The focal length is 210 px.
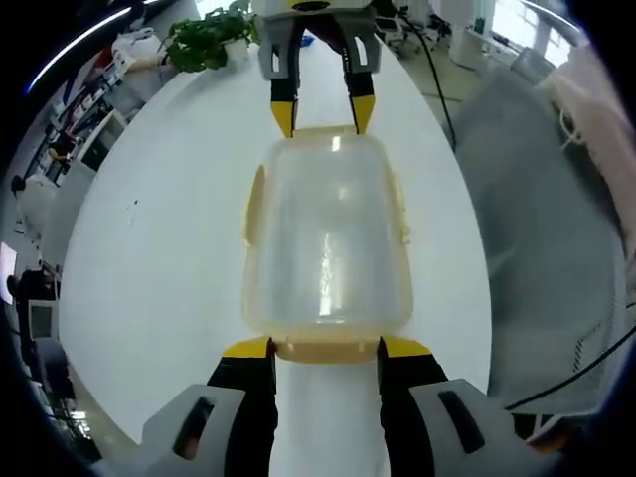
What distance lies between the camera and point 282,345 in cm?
10.6

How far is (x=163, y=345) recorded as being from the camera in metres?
0.193

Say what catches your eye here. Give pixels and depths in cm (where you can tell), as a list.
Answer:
- clear plastic food container (326,238)
- white table (179,248): 24.5 cm
- potted plant (204,42)

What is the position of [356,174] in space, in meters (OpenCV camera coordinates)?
(0.036, -0.072, 0.227)

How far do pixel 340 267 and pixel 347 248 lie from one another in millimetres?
19

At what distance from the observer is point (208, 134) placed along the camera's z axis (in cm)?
34.3

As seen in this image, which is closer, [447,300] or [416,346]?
[416,346]

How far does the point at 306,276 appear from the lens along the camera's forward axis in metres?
0.188

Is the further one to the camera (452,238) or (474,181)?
(474,181)

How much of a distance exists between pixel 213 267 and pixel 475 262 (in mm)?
312

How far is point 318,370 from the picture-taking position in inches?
6.93

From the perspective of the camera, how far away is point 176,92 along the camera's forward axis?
0.550 m

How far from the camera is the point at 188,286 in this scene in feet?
0.730

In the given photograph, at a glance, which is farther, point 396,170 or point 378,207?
point 396,170

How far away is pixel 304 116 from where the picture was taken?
32.2 centimetres

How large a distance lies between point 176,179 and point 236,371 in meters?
0.367

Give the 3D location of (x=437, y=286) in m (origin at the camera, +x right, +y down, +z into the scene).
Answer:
(0.120, 0.051, 0.195)

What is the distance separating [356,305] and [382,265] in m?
0.043
